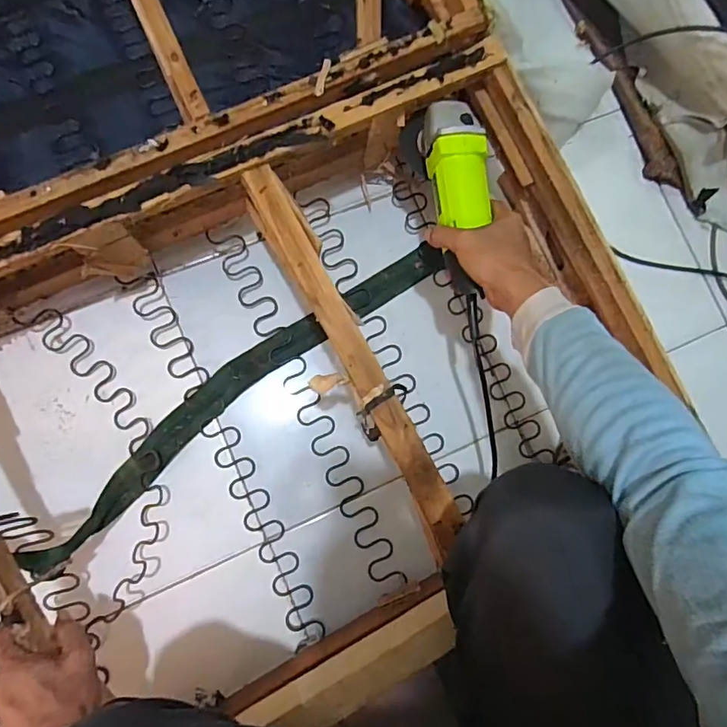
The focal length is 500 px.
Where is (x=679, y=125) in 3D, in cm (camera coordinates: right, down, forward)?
(51.6, -38.8, 81.4)

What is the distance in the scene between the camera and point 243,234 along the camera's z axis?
0.702 m

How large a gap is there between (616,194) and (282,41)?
59.5 centimetres

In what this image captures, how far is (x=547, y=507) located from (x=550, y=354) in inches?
5.44

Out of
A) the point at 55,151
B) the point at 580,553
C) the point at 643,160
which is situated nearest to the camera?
the point at 580,553

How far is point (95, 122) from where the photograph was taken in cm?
72.0

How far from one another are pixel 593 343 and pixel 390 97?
38.4 centimetres

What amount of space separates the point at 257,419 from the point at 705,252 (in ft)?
2.501

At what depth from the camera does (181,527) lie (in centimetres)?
66.4

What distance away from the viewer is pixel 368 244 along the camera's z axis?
0.746m

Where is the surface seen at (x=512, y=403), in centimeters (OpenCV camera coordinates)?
(22.2, 6.0, 73.5)

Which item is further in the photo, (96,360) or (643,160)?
(643,160)

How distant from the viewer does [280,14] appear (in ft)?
2.584

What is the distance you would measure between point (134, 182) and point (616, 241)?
75.2 cm

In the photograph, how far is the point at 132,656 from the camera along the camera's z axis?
0.630m

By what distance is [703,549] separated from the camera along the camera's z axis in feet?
0.928

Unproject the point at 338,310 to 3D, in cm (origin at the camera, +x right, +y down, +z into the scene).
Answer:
(-2.8, -5.9, 55.4)

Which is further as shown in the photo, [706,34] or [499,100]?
[706,34]

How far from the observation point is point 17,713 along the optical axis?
1.449 ft

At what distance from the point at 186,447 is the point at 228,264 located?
263 millimetres

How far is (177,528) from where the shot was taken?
0.663 meters

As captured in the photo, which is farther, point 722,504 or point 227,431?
point 227,431

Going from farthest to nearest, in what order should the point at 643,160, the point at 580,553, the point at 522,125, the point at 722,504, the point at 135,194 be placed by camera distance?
1. the point at 643,160
2. the point at 522,125
3. the point at 135,194
4. the point at 580,553
5. the point at 722,504
